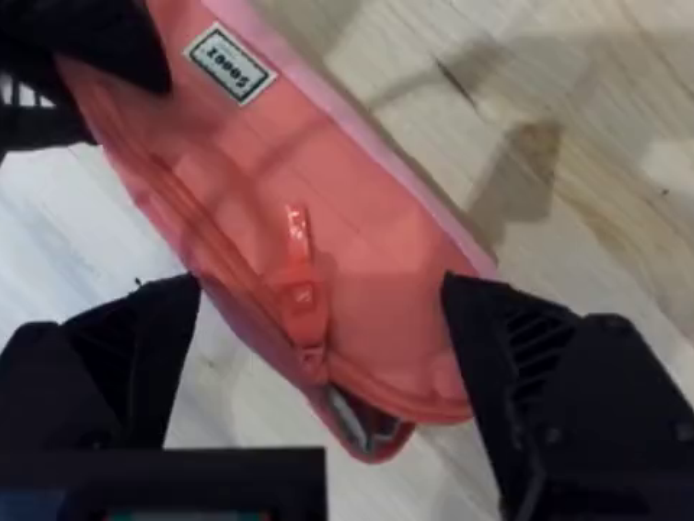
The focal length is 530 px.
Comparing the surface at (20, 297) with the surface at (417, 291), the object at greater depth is the surface at (20, 297).
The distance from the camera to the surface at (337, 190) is 0.216 metres.
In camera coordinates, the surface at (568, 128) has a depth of 0.235 metres.
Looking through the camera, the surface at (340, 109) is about 0.229 metres away.
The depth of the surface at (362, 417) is 0.206 metres.
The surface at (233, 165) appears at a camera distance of 0.210 metres.
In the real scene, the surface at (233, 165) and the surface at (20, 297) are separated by 0.228 metres, point to point.
